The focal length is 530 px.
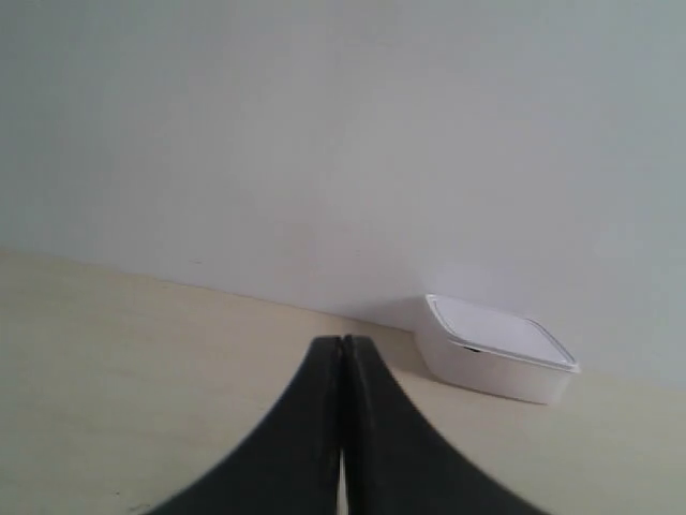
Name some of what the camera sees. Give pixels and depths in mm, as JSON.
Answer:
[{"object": "table", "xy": [130, 366], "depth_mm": 501}]

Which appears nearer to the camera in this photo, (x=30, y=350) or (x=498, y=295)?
(x=30, y=350)

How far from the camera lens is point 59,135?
23.84 inches

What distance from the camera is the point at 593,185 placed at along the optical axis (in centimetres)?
70.2

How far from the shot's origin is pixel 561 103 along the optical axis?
0.658 m

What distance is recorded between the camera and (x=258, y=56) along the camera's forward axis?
59.9 centimetres

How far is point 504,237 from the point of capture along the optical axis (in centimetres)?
71.6

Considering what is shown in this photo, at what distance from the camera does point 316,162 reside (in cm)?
64.9

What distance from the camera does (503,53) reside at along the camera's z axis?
0.627m

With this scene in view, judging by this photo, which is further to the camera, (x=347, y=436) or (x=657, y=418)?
(x=657, y=418)

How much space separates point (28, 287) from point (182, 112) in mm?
255

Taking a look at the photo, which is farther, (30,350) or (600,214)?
(600,214)

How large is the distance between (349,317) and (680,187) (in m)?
0.478

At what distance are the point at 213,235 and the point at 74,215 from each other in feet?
0.538

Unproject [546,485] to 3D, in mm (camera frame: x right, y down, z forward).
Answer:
(197, 242, 513)

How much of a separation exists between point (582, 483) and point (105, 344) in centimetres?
49.4

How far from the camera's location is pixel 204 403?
481 millimetres

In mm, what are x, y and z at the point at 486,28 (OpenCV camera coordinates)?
(167, -237, 614)
